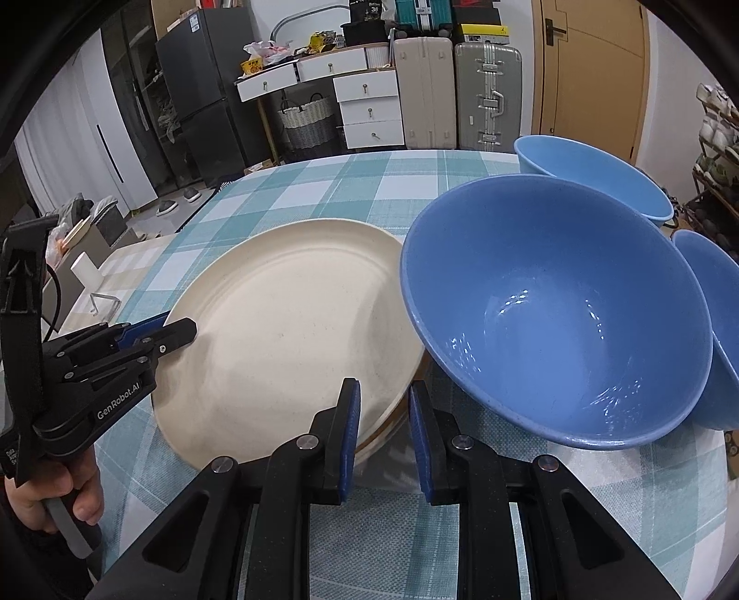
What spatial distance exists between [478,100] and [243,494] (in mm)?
1899

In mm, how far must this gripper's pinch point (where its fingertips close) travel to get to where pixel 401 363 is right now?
30

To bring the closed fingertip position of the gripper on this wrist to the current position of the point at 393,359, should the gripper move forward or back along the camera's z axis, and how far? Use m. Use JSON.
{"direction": "forward", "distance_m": 0.030}

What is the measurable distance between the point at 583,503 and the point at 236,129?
7.979ft

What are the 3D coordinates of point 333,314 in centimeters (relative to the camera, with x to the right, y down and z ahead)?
(-3.2, -0.3, 18.4)

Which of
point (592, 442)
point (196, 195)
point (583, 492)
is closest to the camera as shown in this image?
point (583, 492)

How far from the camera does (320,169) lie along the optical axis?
0.48m

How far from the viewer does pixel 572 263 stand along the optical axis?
0.19 meters

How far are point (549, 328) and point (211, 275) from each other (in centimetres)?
26.9

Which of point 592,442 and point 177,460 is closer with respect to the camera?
point 592,442

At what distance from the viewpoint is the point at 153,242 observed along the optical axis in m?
0.66

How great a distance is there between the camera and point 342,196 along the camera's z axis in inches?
15.75

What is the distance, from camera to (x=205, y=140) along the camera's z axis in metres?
1.66

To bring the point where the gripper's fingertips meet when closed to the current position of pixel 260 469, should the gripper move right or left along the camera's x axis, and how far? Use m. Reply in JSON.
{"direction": "left", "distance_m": 0.036}

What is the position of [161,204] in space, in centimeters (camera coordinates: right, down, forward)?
(-228.7, -118.8, 208.2)

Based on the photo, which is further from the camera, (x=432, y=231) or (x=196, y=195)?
(x=196, y=195)

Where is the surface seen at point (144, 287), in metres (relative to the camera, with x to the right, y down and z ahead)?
(-0.407, -0.054, 0.356)

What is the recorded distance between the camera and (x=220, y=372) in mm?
167

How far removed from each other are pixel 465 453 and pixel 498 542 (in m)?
0.03

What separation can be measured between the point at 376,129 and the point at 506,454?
196.7 cm

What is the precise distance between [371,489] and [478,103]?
1.88 meters

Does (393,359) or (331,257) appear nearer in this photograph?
(393,359)

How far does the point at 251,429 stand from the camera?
143mm

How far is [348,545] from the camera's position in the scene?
0.441 feet

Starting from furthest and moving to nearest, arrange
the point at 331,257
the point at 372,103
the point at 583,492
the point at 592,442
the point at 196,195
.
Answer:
1. the point at 196,195
2. the point at 372,103
3. the point at 331,257
4. the point at 592,442
5. the point at 583,492

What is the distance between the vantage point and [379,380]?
0.15 metres

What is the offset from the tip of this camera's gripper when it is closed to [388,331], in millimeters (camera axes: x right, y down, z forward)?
(3, -29, 39)
